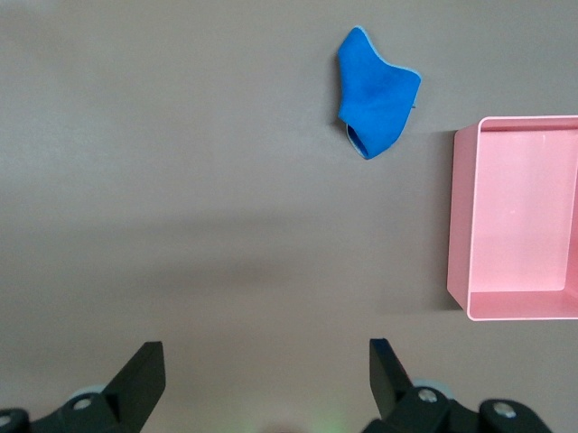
Question: Estimate the real-world distance between point column 315, row 21 and point column 104, row 105. In inches, please.
Answer: 16 in

Question: depth from camera for point column 104, row 105
In inches, please.
Answer: 25 in

Question: Tell me how far it is between point column 205, row 219 and point column 493, row 376. In inches, please.
Answer: 25 in

Question: Roughly how far is point column 492, row 71 from point column 135, row 234 in the actual scene? In inches, please.
Answer: 28 in

Question: How far away does point column 315, row 21 sit from the point where this was shot? In inches, please.
Answer: 23 in

Question: i need the depth for point column 205, row 219
In inches, please.
Answer: 26 in

